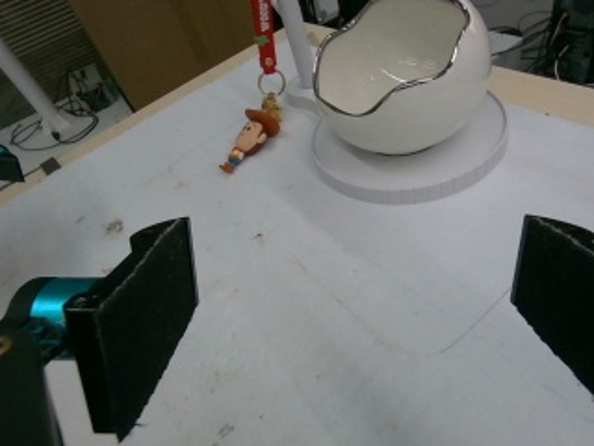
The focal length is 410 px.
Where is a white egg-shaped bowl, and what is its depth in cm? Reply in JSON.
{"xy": [403, 65], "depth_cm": 35.1}
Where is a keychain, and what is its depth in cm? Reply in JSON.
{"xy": [260, 129], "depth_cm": 39.9}
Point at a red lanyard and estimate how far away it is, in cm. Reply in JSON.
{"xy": [264, 32], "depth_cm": 38.9}
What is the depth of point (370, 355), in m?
0.231
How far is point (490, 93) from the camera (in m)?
0.353
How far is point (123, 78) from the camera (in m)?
1.699
